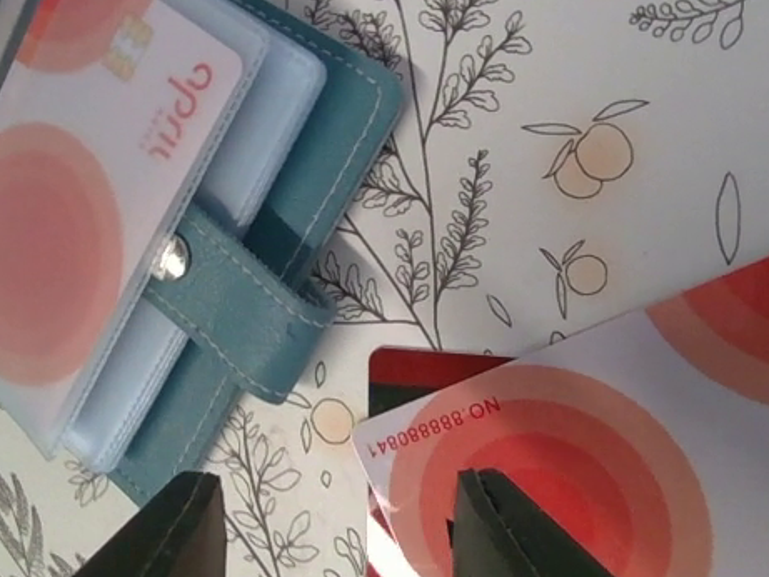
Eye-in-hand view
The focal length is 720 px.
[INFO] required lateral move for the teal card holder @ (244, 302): left
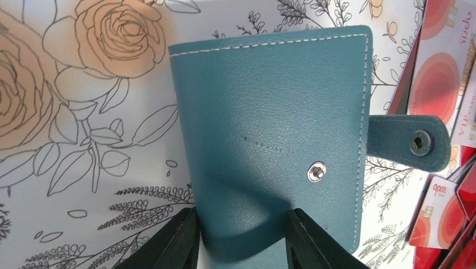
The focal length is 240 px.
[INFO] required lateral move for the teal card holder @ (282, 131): right
